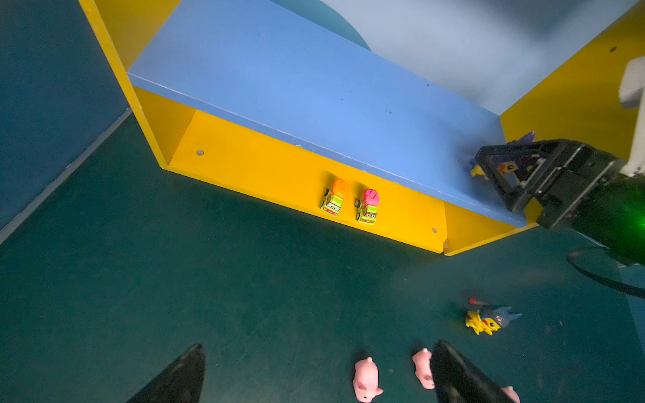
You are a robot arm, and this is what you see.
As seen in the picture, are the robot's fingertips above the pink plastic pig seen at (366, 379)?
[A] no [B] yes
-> B
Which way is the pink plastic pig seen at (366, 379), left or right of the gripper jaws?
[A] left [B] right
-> B
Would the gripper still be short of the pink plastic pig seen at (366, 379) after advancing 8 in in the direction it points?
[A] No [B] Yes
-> A
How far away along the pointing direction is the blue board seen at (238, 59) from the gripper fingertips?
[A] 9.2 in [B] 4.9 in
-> A
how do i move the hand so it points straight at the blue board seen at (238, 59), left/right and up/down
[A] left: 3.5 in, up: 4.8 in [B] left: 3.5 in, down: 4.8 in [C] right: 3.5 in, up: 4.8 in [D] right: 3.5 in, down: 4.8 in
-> A
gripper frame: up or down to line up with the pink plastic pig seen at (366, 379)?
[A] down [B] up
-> A
